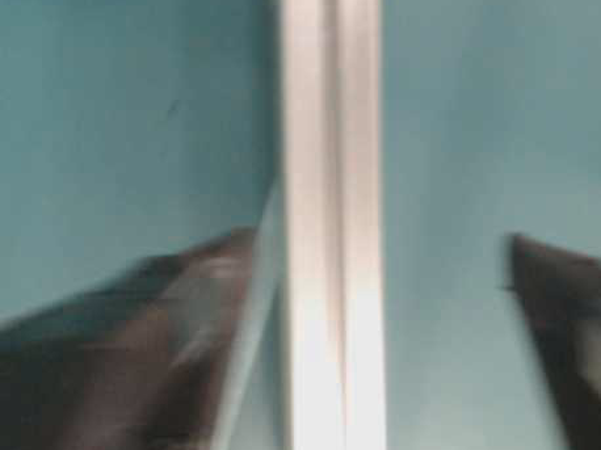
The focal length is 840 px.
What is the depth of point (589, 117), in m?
0.337
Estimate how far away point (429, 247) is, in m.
0.331
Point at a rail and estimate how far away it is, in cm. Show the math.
Position in the image: (333, 228)
Edge pixels: (285, 198), (381, 197)
Apparent size = √((381 - 285)² + (198 - 197)²) = 96 px
Physical size ≈ 3.6 cm
Distance from the camera = focal length × physical size / apparent size = 840 × 3.6 / 96 = 31.5 cm
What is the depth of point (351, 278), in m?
0.312
